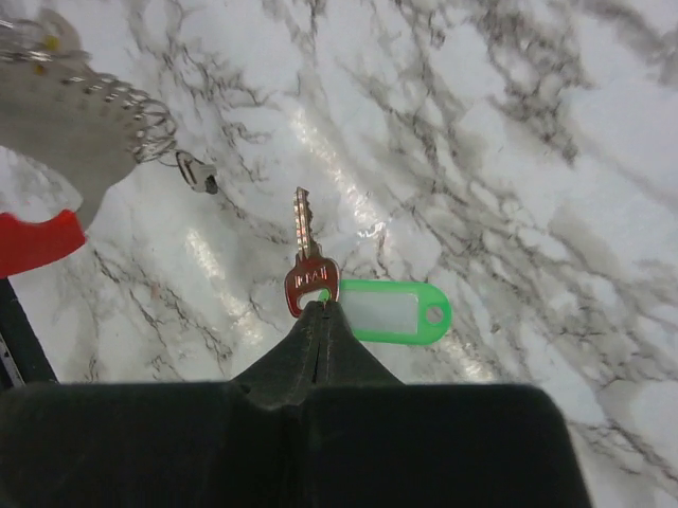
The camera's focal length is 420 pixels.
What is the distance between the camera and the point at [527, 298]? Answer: 26.6 cm
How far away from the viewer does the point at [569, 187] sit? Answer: 27.1 cm
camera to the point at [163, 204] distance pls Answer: 29.5 cm
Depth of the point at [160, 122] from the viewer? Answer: 29.9 cm
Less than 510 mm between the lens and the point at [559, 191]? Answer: yes
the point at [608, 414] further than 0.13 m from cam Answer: yes
